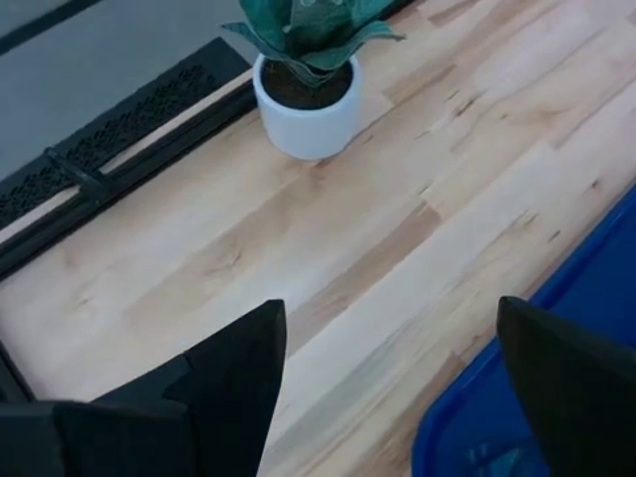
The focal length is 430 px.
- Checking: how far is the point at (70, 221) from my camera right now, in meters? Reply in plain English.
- Looking through the camera, the point at (70, 221) is about 0.419 m away.
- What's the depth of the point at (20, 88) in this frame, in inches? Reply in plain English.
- The point at (20, 88) is at a depth of 60.0 in.
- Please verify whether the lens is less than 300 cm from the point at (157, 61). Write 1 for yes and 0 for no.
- 1
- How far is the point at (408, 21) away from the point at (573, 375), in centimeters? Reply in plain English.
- The vector from the point at (408, 21) to the point at (573, 375) has a length of 52.3 cm.
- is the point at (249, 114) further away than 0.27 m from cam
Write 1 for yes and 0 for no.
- 1
